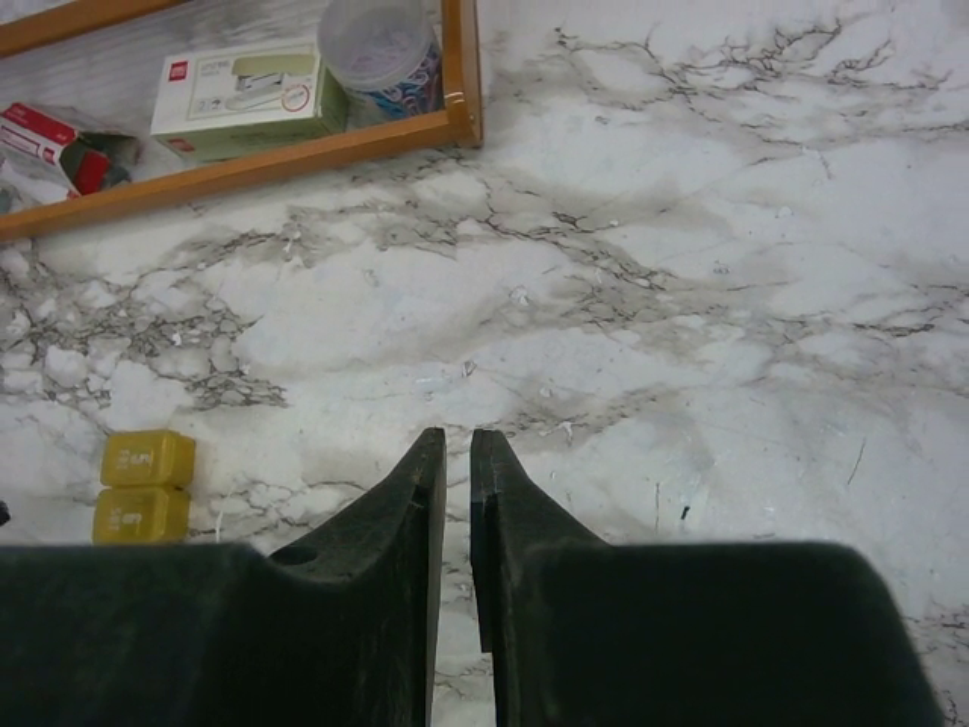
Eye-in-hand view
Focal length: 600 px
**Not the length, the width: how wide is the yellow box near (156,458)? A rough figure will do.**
3 cm

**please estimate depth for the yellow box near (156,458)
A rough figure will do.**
30 cm

